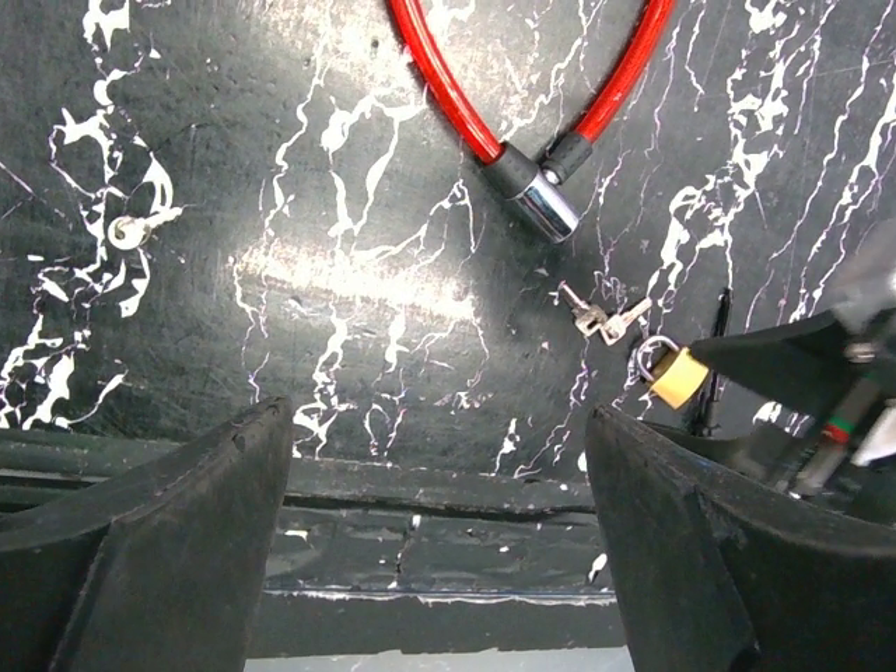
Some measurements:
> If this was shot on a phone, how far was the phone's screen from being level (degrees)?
28°
